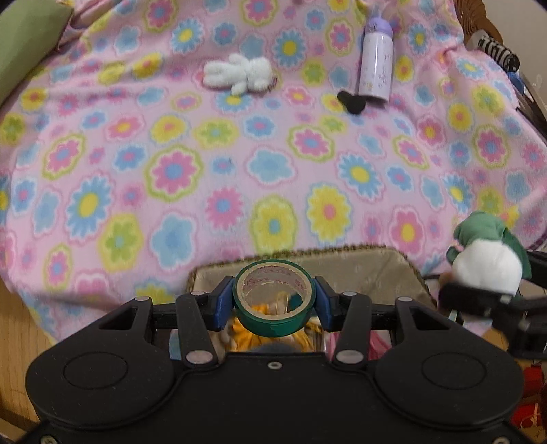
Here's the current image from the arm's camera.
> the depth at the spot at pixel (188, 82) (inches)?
14.7 in, roughly.
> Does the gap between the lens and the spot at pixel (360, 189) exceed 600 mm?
nope
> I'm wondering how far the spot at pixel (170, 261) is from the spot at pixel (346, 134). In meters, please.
They're about 0.305 m apart.
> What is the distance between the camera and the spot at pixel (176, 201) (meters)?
Maybe 0.248 m.
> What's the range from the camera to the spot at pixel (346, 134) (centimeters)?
36.6 cm, roughly.
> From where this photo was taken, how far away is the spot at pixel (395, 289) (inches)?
Somewhere near 10.3 in.
